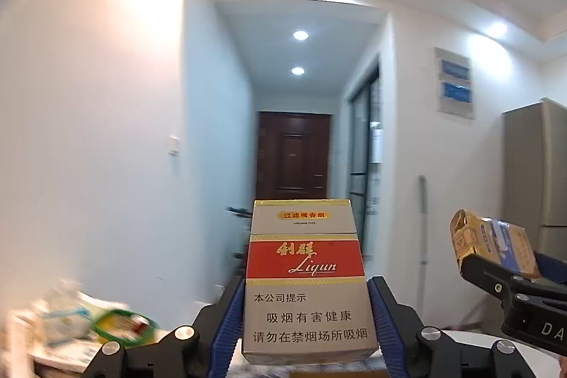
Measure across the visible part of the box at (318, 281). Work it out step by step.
Physical span ≈ 5.2 cm
Edge pixels: (246, 282), (365, 281)
Span in pixels = √((365 − 246)² + (282 − 281)²) = 119 px
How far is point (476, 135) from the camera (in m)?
1.547
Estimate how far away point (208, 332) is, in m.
0.075
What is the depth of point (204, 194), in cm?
180.8
